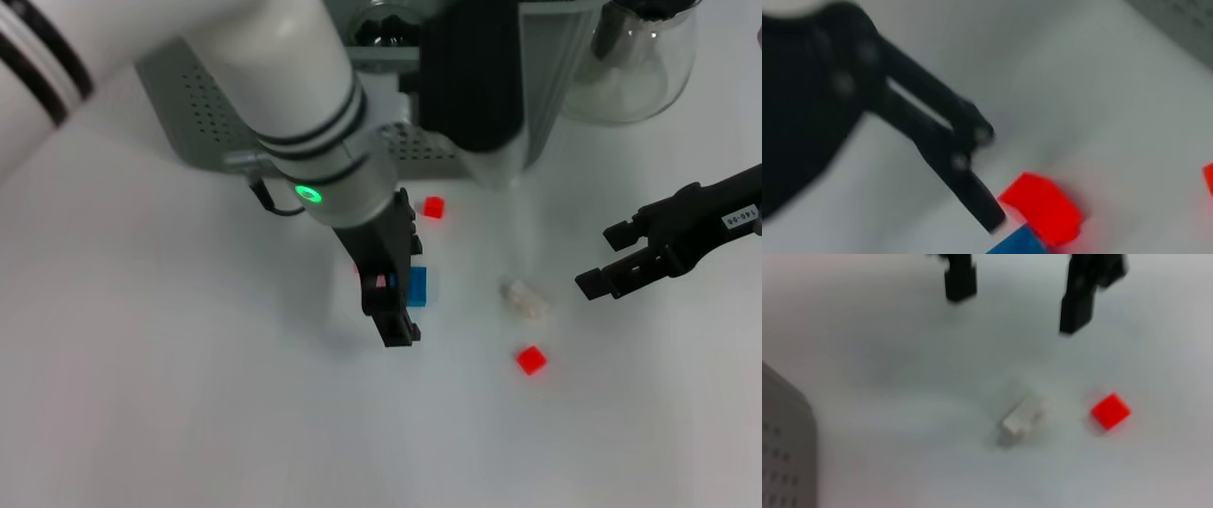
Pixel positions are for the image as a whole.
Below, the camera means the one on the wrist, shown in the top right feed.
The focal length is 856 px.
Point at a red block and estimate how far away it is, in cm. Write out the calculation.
Location: (1044, 206)
Edges: (1030, 226), (1063, 190)
Apparent size = sqrt((1063 - 1030)^2 + (226 - 190)^2) = 49 px
Actual size ≈ 1.7 cm
Depth = focal length * actual size / apparent size = 856 * 1.7 / 49 = 29.7 cm
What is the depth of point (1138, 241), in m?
0.30
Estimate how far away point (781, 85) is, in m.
0.21
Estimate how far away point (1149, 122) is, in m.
0.33
